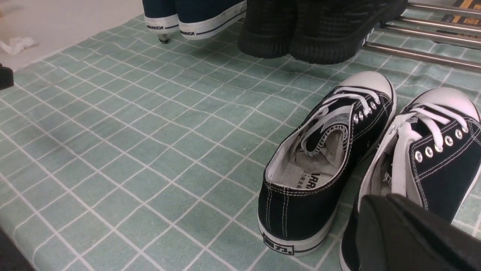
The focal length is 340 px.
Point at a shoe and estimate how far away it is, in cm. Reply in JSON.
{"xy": [319, 153], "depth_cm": 30.7}
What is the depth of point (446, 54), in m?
0.486
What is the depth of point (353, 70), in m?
0.475
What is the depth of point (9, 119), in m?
0.474
